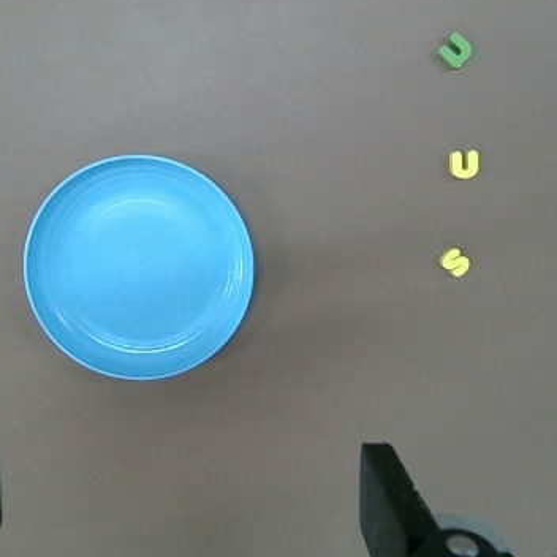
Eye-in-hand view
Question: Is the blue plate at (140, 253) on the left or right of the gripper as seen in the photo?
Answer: Left.

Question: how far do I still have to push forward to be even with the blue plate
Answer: About 38.1 cm.

